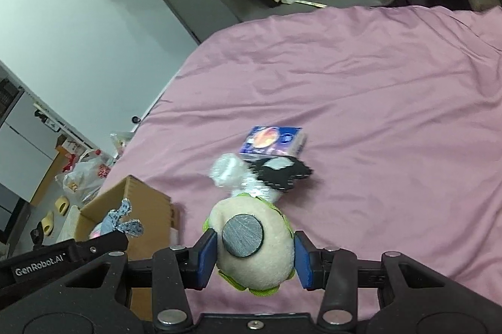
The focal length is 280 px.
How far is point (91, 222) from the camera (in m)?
0.392
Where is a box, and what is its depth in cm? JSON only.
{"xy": [263, 141], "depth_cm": 34.0}
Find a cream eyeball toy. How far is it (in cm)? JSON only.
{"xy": [254, 233], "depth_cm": 12.4}
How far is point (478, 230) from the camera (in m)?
0.178
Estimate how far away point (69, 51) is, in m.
1.077
